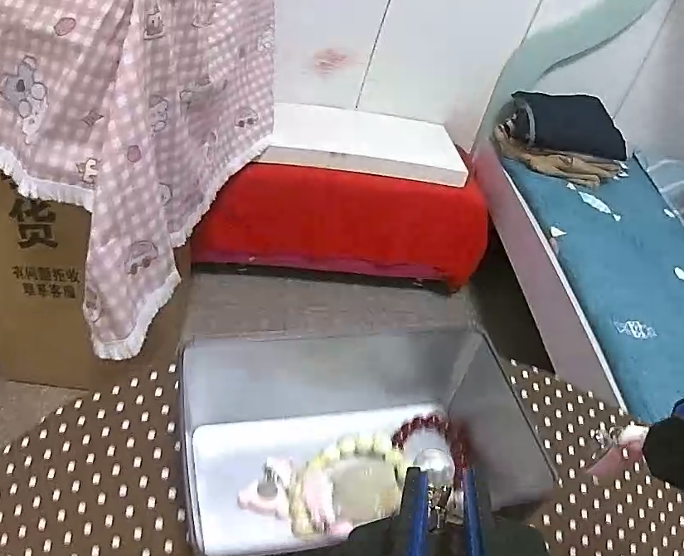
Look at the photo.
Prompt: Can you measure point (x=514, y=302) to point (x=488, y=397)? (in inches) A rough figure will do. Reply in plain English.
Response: That's roughly 54 in.

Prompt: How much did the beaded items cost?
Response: Can't tell from the photo.

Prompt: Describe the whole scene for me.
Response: An open container holding beaded loops and small pink items sits on a dotted brown surface, with gripper jaws reaching in from the bottom edge. Behind it are a checked cloth draped over a cardboard box, a low covered bench with a pale slab on top, and a small bed with folded fabric on it.

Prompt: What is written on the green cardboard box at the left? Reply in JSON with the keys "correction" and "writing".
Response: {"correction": "The cardboard box is brown, not green.", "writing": "Dark Chinese characters, partly hidden by the cloth"}

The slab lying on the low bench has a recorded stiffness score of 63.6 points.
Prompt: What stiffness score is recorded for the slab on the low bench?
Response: Its recorded stiffness score is 63.6 points.

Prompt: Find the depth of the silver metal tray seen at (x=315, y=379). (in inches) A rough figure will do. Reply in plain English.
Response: Roughly 9 in.

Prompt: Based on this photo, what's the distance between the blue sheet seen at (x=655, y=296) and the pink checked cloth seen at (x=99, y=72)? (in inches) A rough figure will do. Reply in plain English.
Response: It comes to 43 in.

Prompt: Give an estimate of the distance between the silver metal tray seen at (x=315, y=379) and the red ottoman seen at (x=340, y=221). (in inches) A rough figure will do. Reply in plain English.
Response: They're about 42 in apart.

